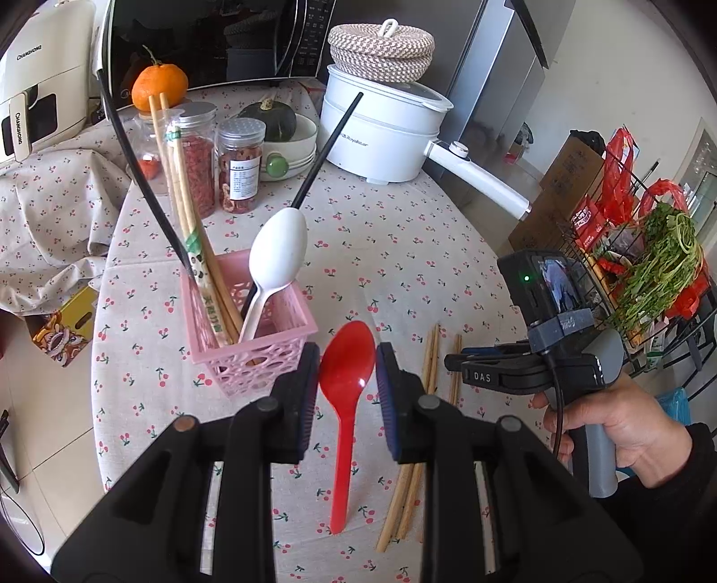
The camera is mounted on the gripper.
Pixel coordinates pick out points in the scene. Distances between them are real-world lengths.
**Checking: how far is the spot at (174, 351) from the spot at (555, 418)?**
about 33.0 cm

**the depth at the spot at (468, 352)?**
about 26.5 cm

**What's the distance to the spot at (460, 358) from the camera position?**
about 24.4 cm

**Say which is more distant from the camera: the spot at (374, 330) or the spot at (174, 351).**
the spot at (374, 330)

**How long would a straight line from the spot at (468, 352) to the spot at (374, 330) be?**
about 10.5 cm

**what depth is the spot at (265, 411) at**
about 7.3 cm

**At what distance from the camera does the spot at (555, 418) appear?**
about 14.5 cm

